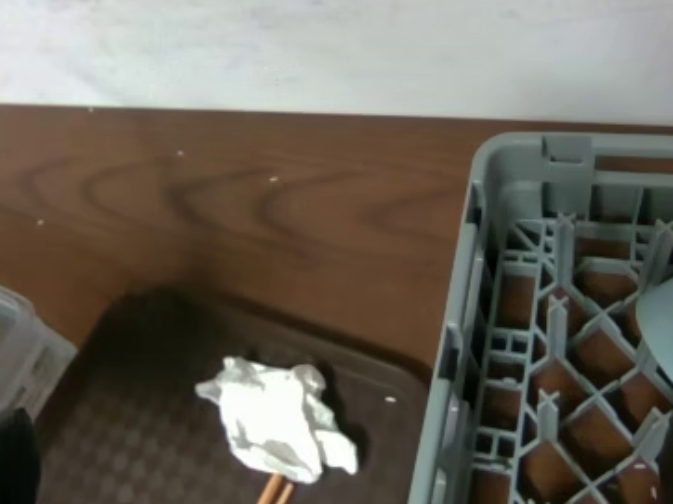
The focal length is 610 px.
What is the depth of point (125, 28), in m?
0.550
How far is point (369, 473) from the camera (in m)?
0.396
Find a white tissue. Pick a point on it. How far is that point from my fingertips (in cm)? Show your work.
Where the fingertips would meet: pixel (356, 460), depth: about 9.5 cm
White tissue: pixel (285, 437), depth: about 40.9 cm
Forward = object depth - fingertip depth = 40.9 - 9.5 = 31.4 cm
Right of the fingertips: about -4.9 cm
Down from the fingertips: about 10.1 cm
Straight-line distance = sqrt(forward^2 + right^2 + down^2) = sqrt(31.4^2 + (-4.9)^2 + 10.1^2) = 33.3 cm
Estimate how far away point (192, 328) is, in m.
0.490
